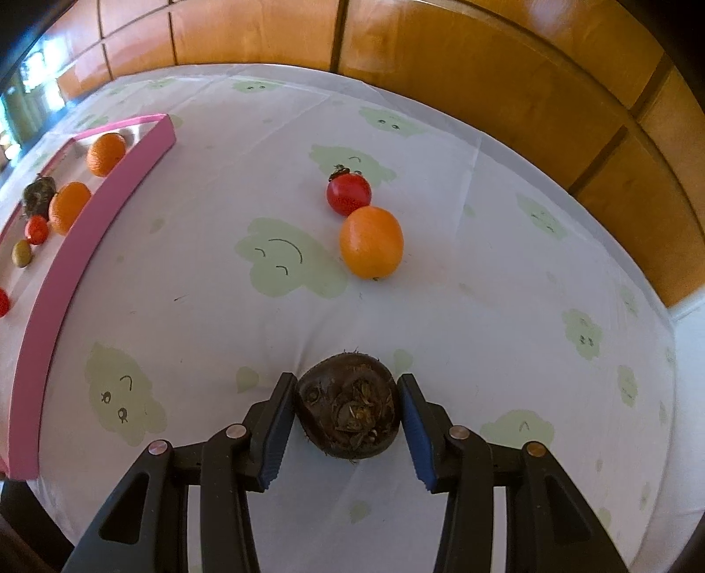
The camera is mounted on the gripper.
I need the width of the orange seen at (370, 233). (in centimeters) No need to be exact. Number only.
3
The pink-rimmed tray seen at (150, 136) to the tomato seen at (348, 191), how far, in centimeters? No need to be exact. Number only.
17
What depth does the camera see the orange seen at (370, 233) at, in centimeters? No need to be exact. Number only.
13
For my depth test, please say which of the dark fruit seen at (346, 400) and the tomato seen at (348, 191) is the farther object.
tomato
